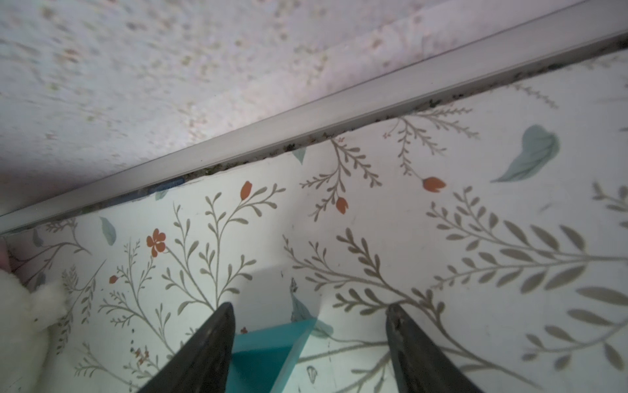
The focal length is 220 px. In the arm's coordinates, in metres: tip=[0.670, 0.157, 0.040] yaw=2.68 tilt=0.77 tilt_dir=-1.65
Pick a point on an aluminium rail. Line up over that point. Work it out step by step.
Aluminium rail: pixel (305, 125)
Where the gripper would land: (324, 308)
Error right in the picture ≈ -0.012 m
Error up in the picture ≈ 0.099 m
Picture right, in the arm's axes = (cos(yaw), sin(yaw)) = (cos(2.68), sin(2.68)) = (-0.895, 0.445)
Picture up, in the arm's axes = (-sin(yaw), cos(yaw)) = (-0.445, -0.895)
Move = error right × picture right + error up × picture up = -0.012 × (-0.895, 0.445) + 0.099 × (-0.445, -0.895) = (-0.033, -0.094) m
Goal = tip + move = (0.670, 0.157) + (-0.033, -0.094) = (0.637, 0.063) m
Distance to move = √((-0.033)² + (-0.094)²) = 0.100 m
Lined up to begin with (within 0.02 m)? 0.100 ≥ 0.02, so no
